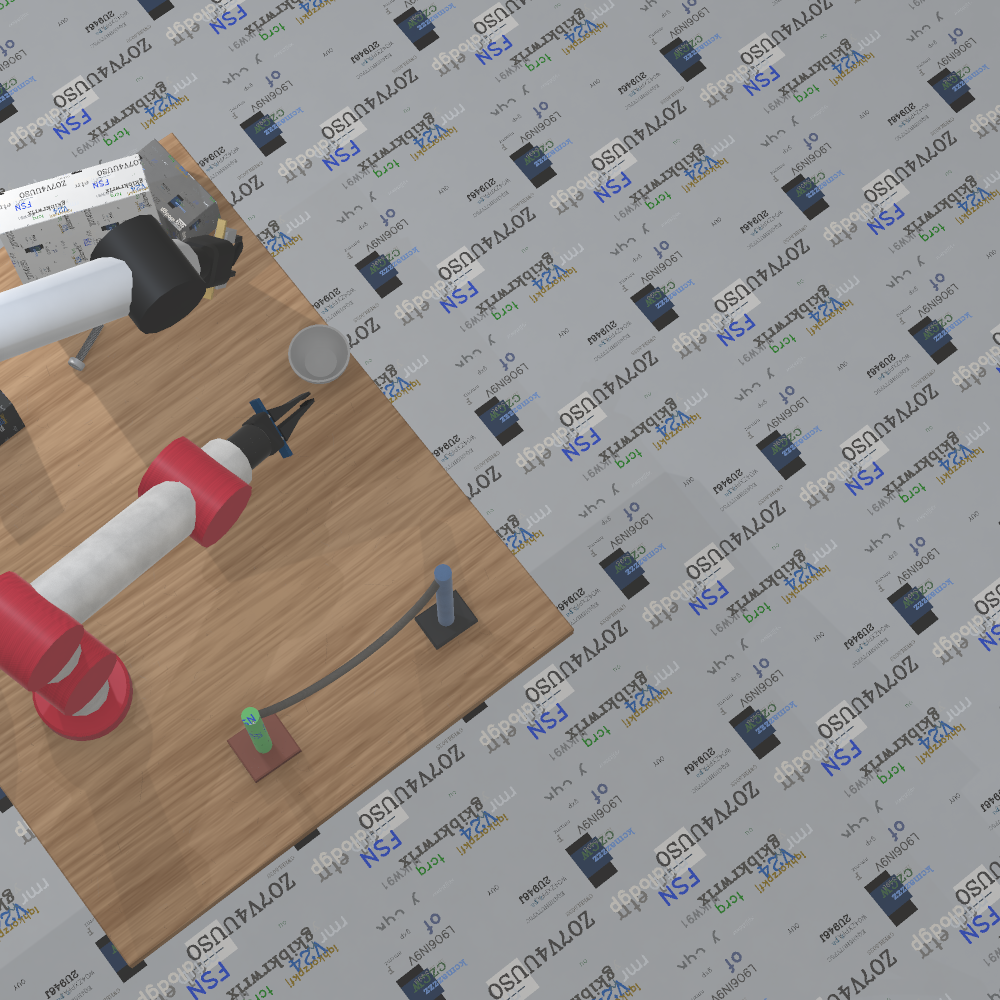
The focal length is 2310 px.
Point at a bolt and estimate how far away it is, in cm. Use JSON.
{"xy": [85, 349], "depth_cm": 317.8}
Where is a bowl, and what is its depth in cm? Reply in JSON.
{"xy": [319, 354], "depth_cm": 318.9}
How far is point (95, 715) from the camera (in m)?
3.004
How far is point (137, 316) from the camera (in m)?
2.678
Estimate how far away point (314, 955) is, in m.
3.864
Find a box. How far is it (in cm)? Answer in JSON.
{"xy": [177, 195], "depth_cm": 318.4}
